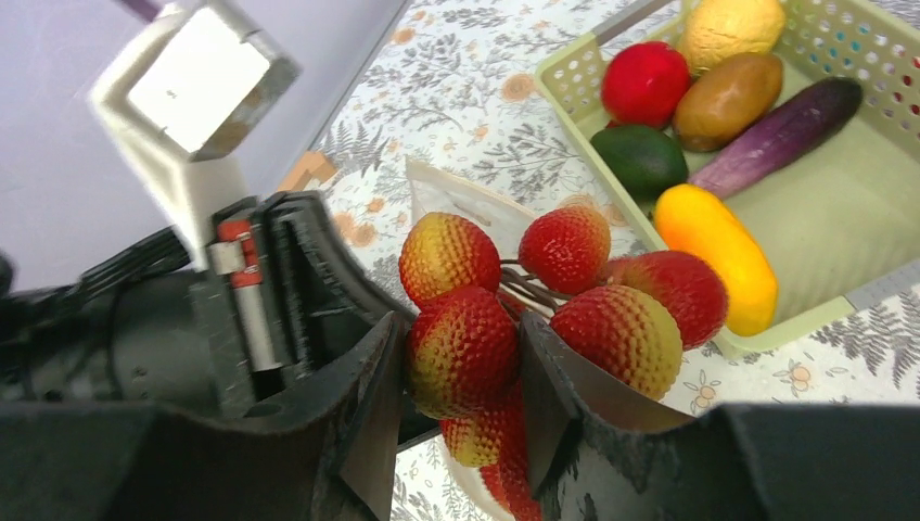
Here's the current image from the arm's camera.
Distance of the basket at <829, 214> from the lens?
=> roughly 349 millimeters
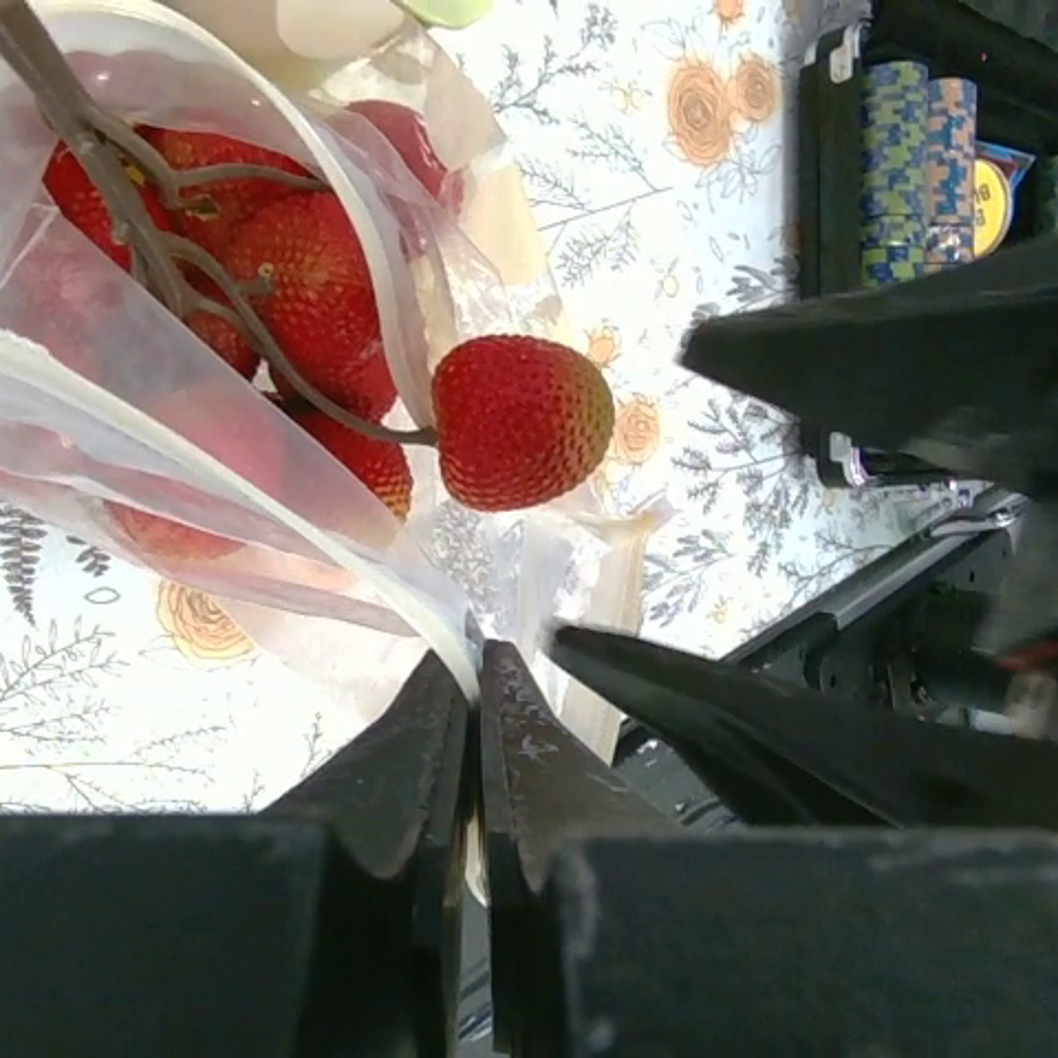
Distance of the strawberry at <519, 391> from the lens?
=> roughly 186 millimeters
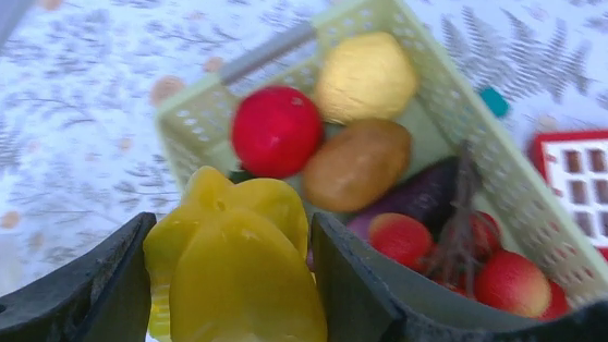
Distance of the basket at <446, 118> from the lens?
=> roughly 355 millimeters
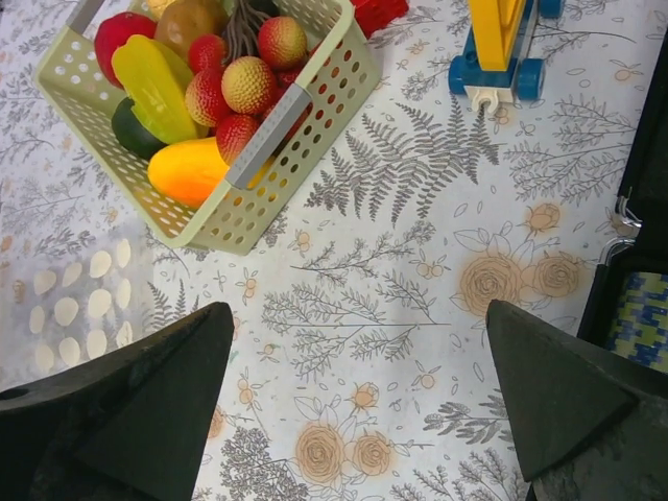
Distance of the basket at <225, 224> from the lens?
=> roughly 335 millimeters
